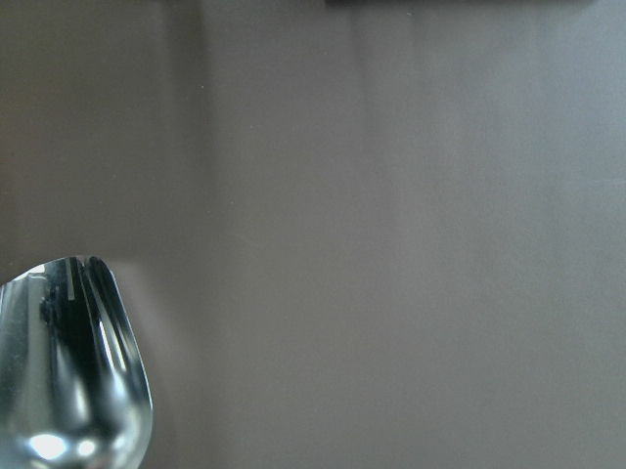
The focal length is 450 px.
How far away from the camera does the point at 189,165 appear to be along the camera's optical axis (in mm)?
299

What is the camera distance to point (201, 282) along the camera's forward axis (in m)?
0.30

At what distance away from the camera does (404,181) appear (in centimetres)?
30.7

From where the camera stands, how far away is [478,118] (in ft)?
1.01

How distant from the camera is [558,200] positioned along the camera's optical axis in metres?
0.31

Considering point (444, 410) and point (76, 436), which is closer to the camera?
point (76, 436)

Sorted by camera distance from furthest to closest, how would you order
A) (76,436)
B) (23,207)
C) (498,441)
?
(498,441) > (23,207) > (76,436)

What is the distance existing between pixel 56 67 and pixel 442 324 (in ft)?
1.01

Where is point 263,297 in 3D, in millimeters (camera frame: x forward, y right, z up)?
(304, -34, -43)

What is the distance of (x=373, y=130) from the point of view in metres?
0.30

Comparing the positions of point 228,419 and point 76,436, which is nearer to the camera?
point 76,436

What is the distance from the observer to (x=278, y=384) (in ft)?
1.00

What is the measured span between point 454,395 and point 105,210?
0.27 meters

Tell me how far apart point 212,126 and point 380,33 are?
5.05 inches

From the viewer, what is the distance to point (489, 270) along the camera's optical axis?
312 millimetres

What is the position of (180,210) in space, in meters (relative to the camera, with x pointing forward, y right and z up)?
(0.300, -0.089, 0.015)

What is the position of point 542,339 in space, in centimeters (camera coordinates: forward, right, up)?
(31.5, 15.9, -7.4)

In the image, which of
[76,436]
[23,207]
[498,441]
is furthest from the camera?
[498,441]

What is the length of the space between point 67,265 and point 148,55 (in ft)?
0.48

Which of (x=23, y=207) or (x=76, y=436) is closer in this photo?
(x=76, y=436)

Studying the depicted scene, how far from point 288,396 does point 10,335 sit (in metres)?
0.18

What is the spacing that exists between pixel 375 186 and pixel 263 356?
0.451ft

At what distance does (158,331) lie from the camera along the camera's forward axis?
0.30m
